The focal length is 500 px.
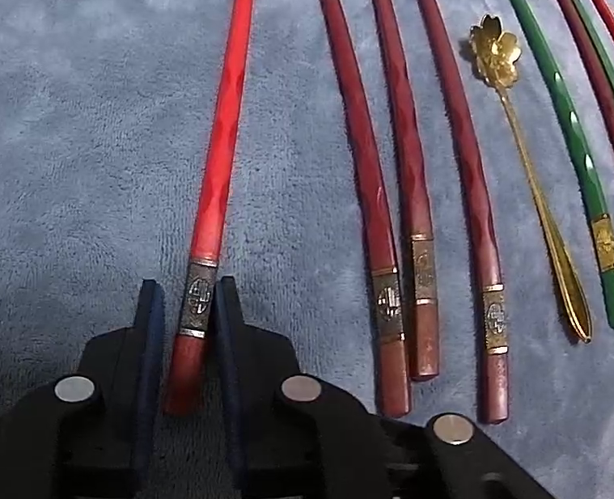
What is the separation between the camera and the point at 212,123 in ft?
0.455

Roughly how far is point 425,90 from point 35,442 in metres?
0.152

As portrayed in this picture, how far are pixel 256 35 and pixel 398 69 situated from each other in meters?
0.049

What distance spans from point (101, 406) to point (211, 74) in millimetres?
106

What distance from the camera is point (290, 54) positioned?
15.3 cm

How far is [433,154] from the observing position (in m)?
0.154

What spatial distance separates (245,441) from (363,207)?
0.275 ft

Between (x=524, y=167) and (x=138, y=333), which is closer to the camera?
(x=138, y=333)

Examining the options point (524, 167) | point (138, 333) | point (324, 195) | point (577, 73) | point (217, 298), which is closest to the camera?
point (138, 333)

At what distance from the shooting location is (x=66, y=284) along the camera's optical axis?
0.382 feet

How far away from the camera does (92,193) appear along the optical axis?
124 millimetres

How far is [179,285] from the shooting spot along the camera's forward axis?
12.4 cm

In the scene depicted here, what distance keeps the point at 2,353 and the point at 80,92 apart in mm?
79

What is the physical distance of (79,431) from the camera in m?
0.068

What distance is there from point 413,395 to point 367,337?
21 mm

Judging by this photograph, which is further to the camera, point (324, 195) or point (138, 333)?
point (324, 195)

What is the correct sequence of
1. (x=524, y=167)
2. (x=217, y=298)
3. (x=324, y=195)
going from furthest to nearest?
(x=524, y=167)
(x=324, y=195)
(x=217, y=298)

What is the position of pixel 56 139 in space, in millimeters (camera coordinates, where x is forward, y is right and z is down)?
(125, -70, -30)

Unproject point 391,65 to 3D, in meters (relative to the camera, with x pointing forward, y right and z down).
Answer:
(0.158, 0.030, -0.060)

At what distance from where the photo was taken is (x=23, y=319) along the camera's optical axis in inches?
4.37

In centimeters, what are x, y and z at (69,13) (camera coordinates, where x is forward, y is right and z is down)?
(13.8, -7.7, -7.8)

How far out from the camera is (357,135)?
147mm

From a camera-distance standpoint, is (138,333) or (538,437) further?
(538,437)
